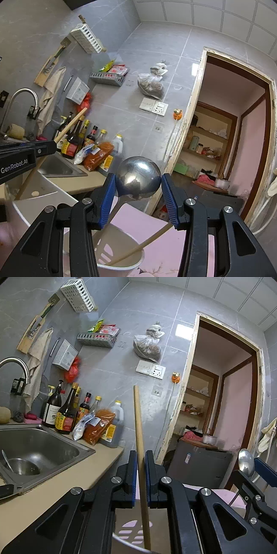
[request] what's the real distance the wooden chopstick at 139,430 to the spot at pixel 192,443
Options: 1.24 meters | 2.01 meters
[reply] 1.24 meters
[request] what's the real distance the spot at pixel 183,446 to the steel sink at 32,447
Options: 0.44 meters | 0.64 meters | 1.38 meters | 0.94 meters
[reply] 1.38 meters
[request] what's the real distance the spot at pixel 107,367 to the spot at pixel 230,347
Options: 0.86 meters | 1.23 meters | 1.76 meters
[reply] 1.76 meters
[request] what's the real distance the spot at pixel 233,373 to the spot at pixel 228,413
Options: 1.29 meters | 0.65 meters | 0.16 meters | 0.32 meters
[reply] 0.65 meters
